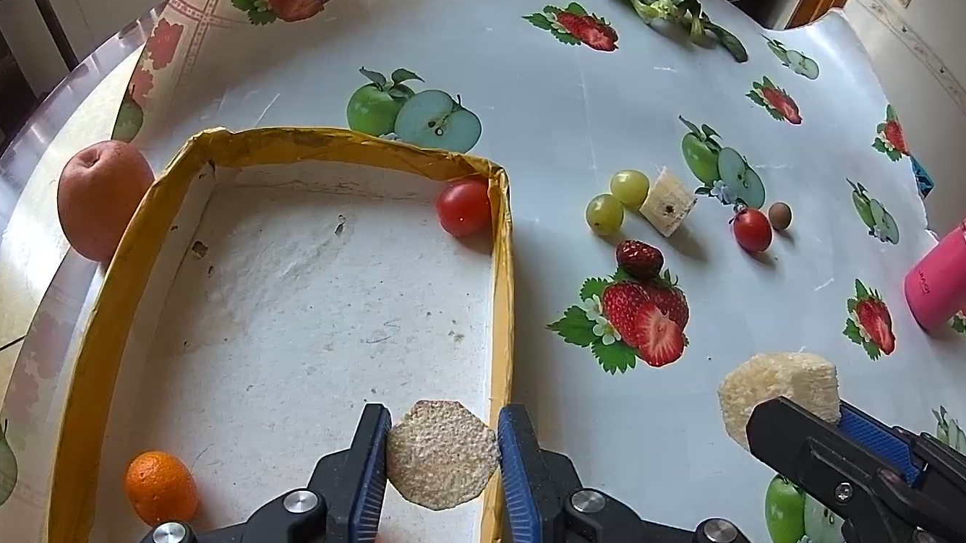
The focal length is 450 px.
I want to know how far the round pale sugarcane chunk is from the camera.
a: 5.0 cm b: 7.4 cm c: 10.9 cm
c
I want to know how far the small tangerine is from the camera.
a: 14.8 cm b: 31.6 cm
a
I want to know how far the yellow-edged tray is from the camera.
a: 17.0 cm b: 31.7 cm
a
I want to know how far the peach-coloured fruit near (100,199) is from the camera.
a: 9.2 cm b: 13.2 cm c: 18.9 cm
c
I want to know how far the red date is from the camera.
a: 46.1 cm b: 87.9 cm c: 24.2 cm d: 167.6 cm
c
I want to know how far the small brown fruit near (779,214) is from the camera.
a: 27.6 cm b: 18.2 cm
a
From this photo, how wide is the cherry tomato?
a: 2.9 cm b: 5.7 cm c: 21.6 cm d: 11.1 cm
a
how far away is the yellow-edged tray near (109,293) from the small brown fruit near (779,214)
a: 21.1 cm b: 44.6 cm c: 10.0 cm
b
